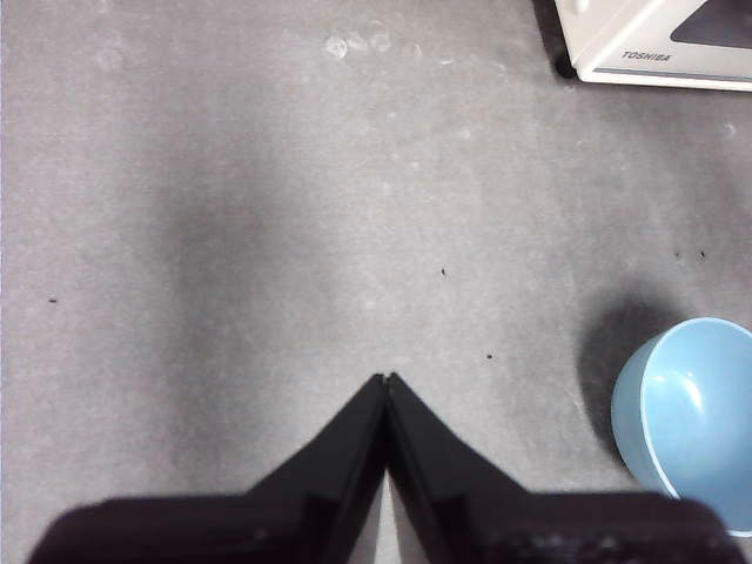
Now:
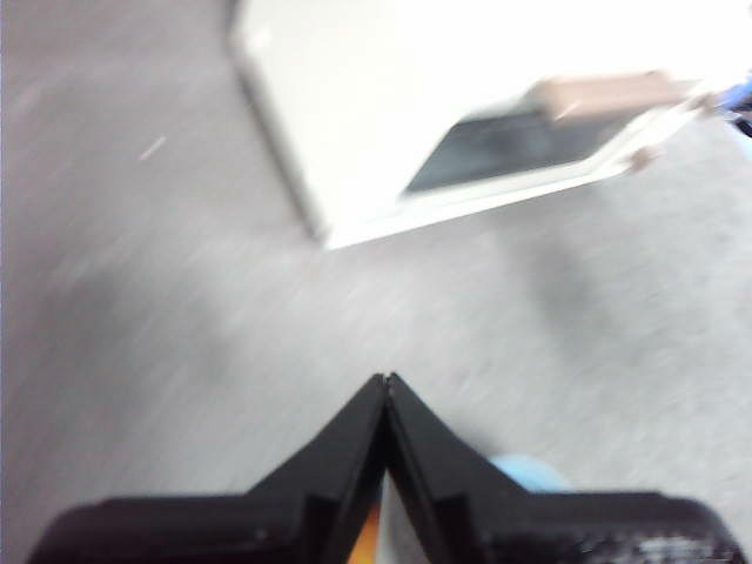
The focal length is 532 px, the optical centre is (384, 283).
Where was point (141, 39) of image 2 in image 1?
out of view
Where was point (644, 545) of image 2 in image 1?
on the gripper
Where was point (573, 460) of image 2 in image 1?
out of view
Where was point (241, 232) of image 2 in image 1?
[496, 53]
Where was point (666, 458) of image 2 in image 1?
out of view
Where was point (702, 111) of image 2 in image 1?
out of view
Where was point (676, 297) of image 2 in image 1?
out of view
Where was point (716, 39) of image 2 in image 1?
out of view
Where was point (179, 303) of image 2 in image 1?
[432, 102]
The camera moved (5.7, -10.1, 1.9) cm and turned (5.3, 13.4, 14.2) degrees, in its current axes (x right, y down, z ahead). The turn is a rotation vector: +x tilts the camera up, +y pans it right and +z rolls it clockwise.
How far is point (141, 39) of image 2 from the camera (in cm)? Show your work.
In image 1: out of view, so can't triangulate
Depth by eye ≈ 45.3 cm
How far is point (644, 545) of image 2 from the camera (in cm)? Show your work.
In image 1: it moves with the camera, so can't triangulate
Depth by eye ≈ 5.1 cm
